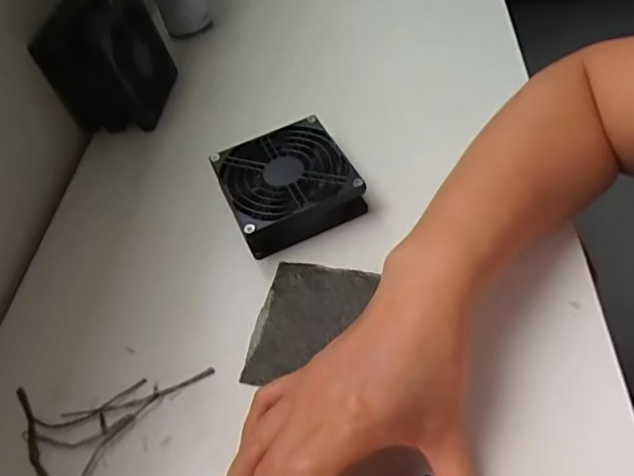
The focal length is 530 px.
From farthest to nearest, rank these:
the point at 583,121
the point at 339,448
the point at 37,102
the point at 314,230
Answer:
the point at 37,102 > the point at 314,230 > the point at 583,121 > the point at 339,448

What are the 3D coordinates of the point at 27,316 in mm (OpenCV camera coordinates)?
(-289, 78, 526)

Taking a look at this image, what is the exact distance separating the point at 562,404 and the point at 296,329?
0.159 metres

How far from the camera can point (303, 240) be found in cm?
38.0

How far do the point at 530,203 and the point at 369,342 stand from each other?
4.96 inches

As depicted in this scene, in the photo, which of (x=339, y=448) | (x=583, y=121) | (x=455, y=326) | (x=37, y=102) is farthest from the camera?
(x=37, y=102)

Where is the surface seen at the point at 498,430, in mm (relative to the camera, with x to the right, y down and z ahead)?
(99, 105, 289)

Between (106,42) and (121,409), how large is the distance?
282 millimetres

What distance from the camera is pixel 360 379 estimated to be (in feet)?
0.817

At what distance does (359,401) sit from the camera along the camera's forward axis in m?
0.242

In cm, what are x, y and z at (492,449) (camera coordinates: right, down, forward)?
(9.4, 11.3, 28.3)

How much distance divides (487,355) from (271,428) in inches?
5.29

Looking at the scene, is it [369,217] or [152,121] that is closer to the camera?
[369,217]

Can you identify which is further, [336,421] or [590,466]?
[590,466]

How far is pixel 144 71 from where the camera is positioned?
1.532 ft

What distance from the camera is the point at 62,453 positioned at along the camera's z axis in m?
0.307

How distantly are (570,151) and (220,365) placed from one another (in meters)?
0.249

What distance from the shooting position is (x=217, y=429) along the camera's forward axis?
0.305m

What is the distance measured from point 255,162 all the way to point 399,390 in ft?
0.710

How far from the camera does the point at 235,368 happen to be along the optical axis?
1.076 feet

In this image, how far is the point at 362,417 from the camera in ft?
0.783

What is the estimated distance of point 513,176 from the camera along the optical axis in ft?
0.995

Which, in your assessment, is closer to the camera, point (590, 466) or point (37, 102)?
point (590, 466)
